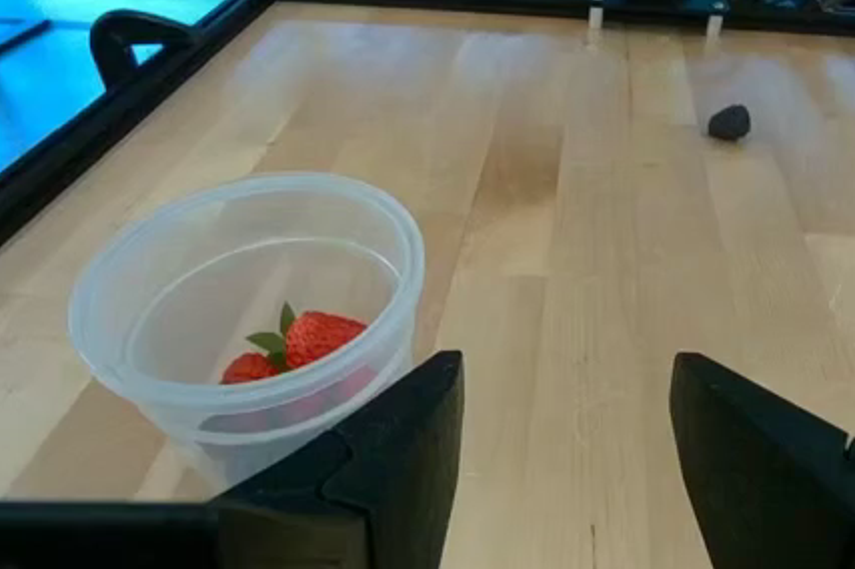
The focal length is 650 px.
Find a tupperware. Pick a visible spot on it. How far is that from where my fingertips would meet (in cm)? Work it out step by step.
Where the fingertips would meet: pixel (572, 380), depth ≈ 11.0 cm
Tupperware: pixel (247, 311), depth ≈ 25.5 cm
Ahead = object depth - fingertip depth = 25.5 - 11.0 = 14.5 cm
Right of the fingertips ≈ -11.5 cm
Down from the fingertips ≈ -0.1 cm
Total distance = √(ahead² + right² + down²) = √(14.5² + (-11.5)² + (-0.1)²) = 18.5 cm
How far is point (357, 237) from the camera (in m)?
0.266
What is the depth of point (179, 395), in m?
0.181
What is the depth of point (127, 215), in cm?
36.4
